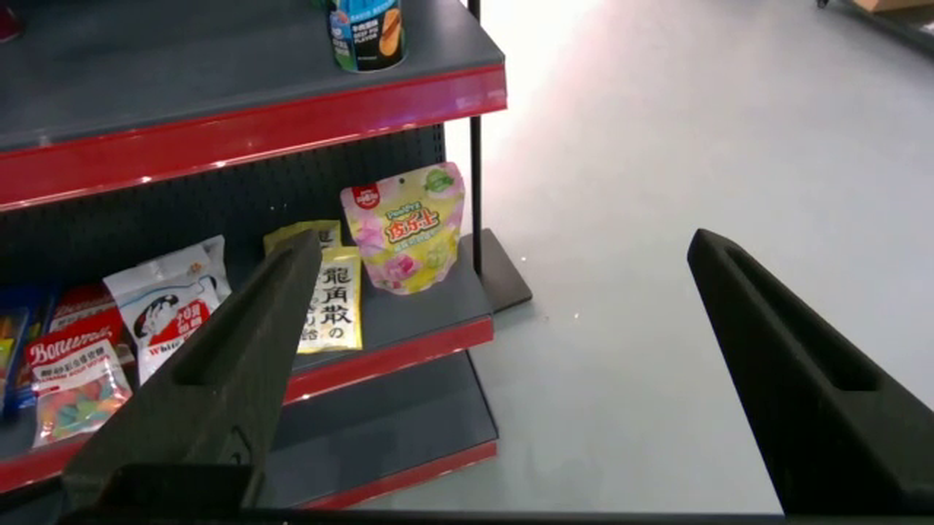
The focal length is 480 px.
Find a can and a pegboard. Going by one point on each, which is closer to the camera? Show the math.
Can: pixel (352, 28), depth ≈ 38.9 cm
Pegboard: pixel (76, 239), depth ≈ 77.3 cm
Compare the depths: 38.9 < 77.3
Closer: can
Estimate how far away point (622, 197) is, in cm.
176.9
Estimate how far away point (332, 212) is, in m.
0.907
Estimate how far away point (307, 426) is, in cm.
107.7
